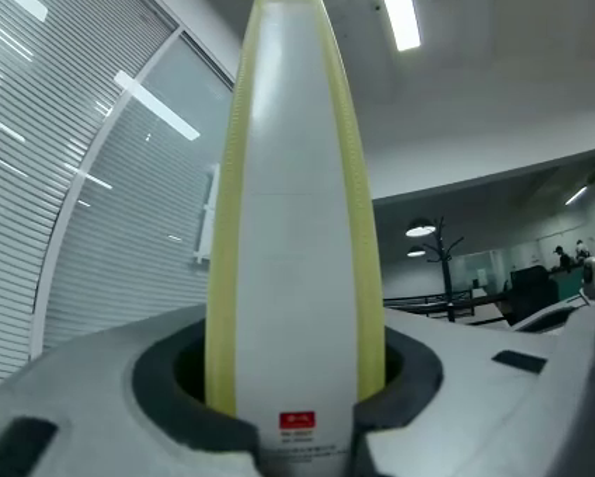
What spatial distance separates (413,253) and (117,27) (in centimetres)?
717.3

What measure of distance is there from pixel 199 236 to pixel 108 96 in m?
0.706

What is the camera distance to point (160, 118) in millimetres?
718

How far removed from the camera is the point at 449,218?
4.496m

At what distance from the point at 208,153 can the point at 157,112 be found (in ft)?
1.078

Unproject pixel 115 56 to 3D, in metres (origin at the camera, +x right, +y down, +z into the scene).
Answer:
(-0.742, -0.697, 0.473)

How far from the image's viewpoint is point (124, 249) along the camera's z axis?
0.613 metres

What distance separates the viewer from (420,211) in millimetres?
4437

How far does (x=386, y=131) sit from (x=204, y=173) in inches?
96.27

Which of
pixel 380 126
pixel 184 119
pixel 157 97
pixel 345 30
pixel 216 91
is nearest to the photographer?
pixel 157 97

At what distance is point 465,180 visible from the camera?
1.915 m

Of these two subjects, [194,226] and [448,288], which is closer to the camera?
[194,226]

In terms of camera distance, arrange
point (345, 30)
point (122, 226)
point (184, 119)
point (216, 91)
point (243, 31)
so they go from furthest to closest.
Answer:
point (345, 30), point (243, 31), point (216, 91), point (184, 119), point (122, 226)

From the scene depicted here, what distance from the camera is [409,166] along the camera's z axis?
223.7cm

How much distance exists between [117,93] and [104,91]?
54 millimetres

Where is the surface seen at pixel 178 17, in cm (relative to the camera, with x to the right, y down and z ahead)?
(-66.6, -120.7, 66.9)

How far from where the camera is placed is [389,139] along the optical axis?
7.849ft

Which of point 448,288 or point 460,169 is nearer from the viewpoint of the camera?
point 448,288

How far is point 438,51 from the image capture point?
1.707 meters

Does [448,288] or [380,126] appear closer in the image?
[448,288]

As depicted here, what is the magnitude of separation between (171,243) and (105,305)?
342 millimetres

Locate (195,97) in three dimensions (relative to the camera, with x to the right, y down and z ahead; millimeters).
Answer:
(-545, -735, 885)

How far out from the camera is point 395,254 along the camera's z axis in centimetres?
653.8
